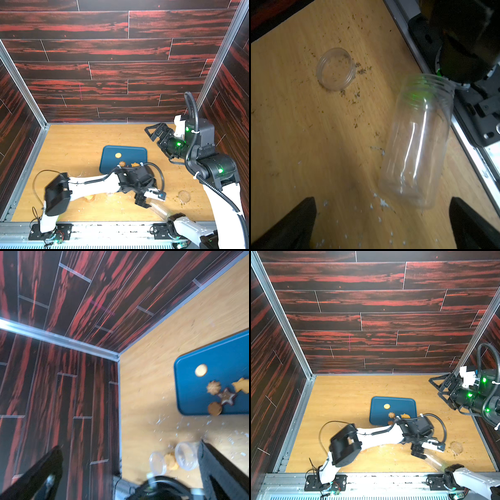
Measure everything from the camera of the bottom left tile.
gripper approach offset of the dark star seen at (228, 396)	29.1 centimeters
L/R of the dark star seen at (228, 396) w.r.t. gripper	right
